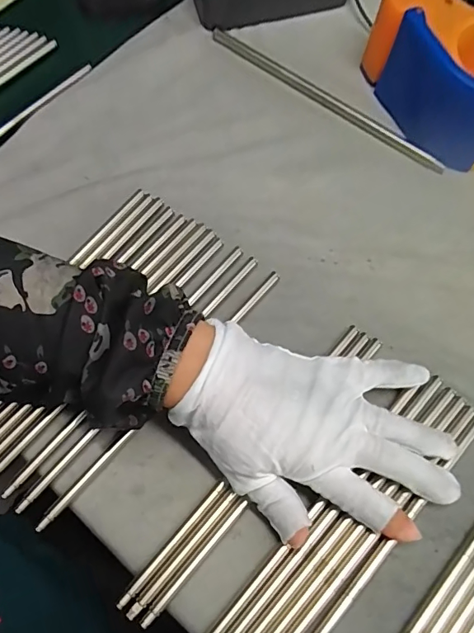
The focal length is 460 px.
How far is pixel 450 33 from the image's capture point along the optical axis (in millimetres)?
383

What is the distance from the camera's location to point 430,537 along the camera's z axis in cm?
25.9

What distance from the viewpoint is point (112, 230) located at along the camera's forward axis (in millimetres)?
352

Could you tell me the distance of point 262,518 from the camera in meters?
0.256

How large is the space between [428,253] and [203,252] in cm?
16.4

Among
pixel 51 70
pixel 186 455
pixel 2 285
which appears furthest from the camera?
pixel 51 70

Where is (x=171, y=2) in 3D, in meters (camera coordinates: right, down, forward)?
(-0.063, -0.277, 0.487)

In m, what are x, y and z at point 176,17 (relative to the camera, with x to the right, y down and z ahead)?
(-0.058, -0.262, 0.482)

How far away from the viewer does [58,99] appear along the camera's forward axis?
0.419 metres

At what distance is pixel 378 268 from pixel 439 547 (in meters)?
0.191

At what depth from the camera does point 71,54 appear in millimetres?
447

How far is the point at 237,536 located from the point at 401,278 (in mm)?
213

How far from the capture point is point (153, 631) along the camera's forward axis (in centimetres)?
29.4

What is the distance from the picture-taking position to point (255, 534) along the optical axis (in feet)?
0.830

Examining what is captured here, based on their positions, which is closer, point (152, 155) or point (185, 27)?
point (152, 155)

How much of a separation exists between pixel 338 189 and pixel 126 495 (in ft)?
0.922

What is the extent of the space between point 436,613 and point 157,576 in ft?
0.513

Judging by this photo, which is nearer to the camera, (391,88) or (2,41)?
(391,88)

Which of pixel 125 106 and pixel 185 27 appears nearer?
pixel 125 106

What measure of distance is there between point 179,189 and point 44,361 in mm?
197

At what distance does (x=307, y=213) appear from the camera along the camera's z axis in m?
0.374

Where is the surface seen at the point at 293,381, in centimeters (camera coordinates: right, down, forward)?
(3.2, 3.9, 26.3)

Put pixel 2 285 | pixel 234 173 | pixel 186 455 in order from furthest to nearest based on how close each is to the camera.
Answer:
pixel 234 173, pixel 186 455, pixel 2 285
